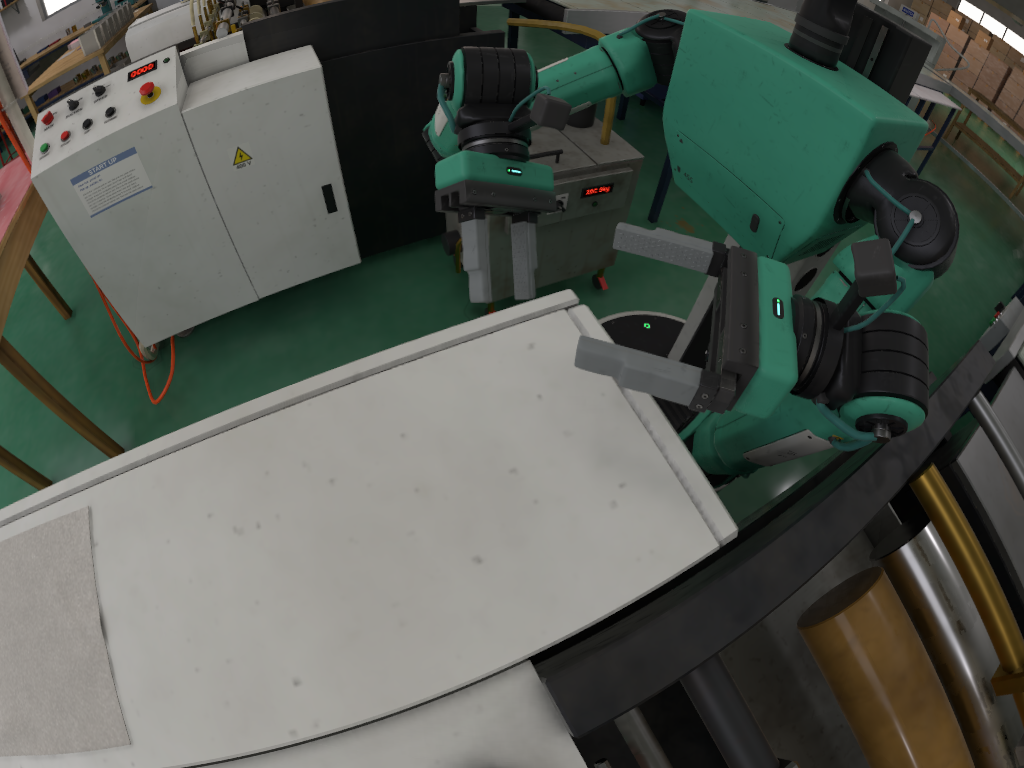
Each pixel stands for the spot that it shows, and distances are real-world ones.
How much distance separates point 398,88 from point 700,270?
1.334m

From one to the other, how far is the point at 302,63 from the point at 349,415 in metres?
1.095

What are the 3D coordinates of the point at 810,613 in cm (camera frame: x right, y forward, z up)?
(28.7, 36.4, -22.0)

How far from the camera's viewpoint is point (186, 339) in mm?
1554

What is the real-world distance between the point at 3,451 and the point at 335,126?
1564 millimetres

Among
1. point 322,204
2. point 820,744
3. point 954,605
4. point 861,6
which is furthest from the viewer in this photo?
point 322,204

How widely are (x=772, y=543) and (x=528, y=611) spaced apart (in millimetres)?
162

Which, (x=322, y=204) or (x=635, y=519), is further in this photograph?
(x=322, y=204)

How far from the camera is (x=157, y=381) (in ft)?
4.747

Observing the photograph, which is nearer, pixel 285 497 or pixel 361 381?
pixel 285 497

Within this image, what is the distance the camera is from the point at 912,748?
22.8 centimetres

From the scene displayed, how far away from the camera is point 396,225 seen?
170.9cm

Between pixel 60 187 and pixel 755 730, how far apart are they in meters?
1.548

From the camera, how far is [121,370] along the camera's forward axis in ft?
4.792

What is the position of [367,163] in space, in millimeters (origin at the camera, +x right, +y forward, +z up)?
(-480, 1438, 733)

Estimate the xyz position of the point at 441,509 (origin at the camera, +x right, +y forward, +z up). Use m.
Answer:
(-0.043, 0.285, -0.076)

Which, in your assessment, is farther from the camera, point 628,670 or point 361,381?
point 361,381

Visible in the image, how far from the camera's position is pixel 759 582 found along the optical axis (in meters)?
0.255

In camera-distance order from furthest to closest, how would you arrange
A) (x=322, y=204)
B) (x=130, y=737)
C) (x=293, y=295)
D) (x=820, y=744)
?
(x=293, y=295)
(x=322, y=204)
(x=820, y=744)
(x=130, y=737)

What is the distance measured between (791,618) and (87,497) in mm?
714

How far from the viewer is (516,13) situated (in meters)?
1.790

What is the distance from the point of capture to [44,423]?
1.300 meters

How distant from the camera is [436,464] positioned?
300 mm
